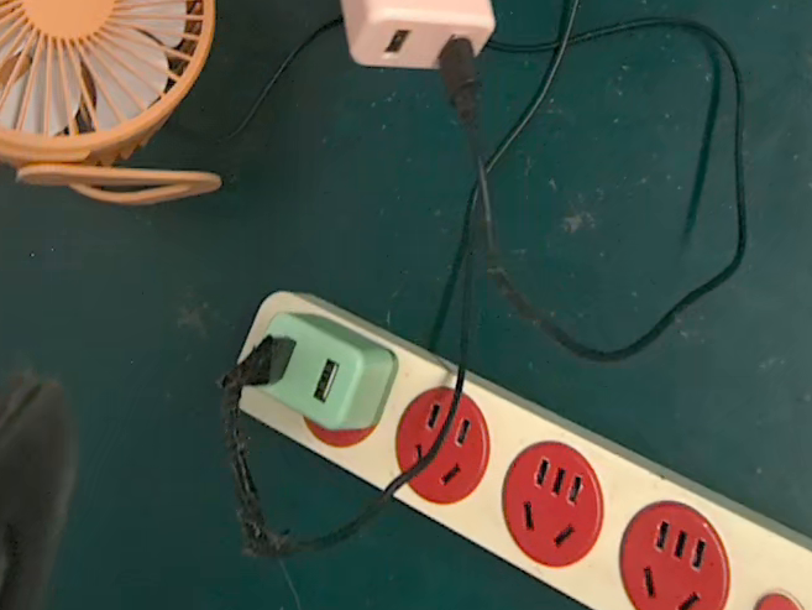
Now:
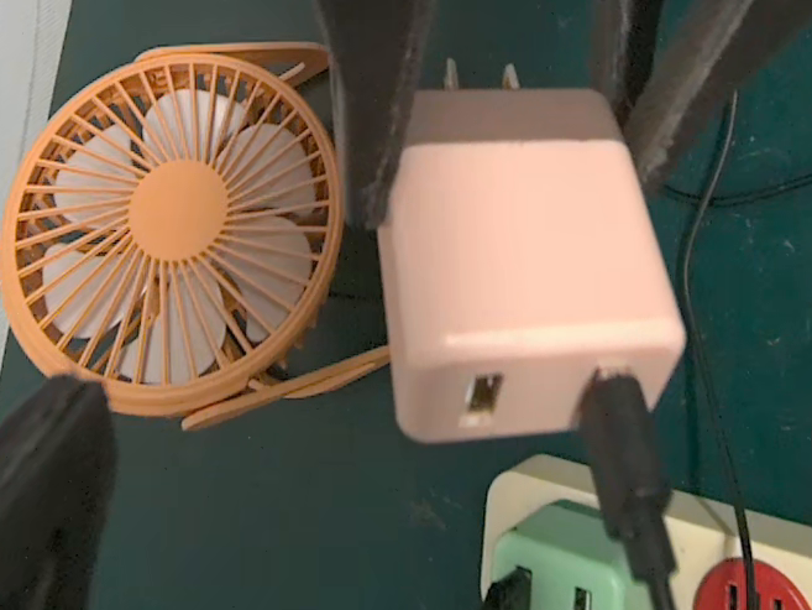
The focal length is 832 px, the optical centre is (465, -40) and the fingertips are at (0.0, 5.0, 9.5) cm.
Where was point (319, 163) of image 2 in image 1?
[198, 4]
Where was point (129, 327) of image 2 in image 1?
out of view
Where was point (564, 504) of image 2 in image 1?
[326, 320]
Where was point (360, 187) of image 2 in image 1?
out of view
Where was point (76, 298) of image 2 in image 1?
out of view
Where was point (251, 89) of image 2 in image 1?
out of view
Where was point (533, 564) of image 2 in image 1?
[298, 336]
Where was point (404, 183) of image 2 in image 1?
out of view
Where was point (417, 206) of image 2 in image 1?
out of view
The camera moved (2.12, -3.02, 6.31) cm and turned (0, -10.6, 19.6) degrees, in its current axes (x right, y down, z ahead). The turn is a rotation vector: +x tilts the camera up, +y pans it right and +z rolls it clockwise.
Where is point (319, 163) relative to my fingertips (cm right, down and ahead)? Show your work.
In image 1: (198, 4)
Lens distortion: small, but non-square pixels can throw off triangulation
Depth ≈ 33.9 cm
Right of the camera ≈ -5.9 cm
Down from the camera ≈ 7.7 cm
From the fingertips = (right, down, depth) − fingertips = (-5.9, 7.7, 33.9) − (0.0, 5.0, 9.5) = (-5.9, 2.7, 24.4) cm
Is that point where the fingertips would close? no
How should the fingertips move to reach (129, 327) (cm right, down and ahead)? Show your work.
In image 1: out of view, so can't triangulate
Depth ≈ 30.2 cm
Right of the camera ≈ -12.2 cm
Down from the camera ≈ 12.5 cm
From the fingertips = (right, down, depth) − fingertips = (-12.2, 12.5, 30.2) − (0.0, 5.0, 9.5) = (-12.2, 7.5, 20.7) cm
Is that point where the fingertips would close? no
